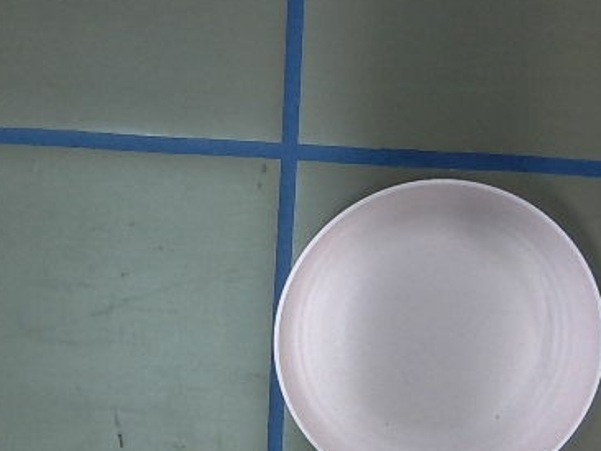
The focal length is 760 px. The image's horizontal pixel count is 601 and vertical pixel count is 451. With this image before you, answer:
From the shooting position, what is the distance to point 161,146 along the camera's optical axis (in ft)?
1.557

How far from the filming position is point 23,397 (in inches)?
19.70

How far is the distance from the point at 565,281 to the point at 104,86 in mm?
305

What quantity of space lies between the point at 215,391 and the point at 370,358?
0.339 feet

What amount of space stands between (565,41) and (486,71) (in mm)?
49

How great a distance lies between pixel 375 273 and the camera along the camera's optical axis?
47.1 centimetres

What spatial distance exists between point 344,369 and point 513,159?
16.8 centimetres

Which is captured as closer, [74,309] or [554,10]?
[554,10]

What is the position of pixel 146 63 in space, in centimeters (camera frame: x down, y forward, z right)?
(-9.8, 47.0, -9.3)

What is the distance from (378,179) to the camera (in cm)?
47.0

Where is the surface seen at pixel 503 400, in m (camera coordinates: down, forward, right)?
(0.112, 0.478, 0.130)

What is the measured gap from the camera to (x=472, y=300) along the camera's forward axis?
1.546 ft

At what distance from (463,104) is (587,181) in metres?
0.090

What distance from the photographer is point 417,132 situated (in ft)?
1.525

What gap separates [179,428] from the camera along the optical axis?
0.497m

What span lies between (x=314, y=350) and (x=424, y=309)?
7.4 cm

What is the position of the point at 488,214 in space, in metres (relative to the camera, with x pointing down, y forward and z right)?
(-0.007, 0.453, 0.113)

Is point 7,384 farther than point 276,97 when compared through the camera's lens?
Yes

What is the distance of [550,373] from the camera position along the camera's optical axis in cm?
46.9

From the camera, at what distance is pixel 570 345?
0.460 m

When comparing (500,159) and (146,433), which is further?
(146,433)
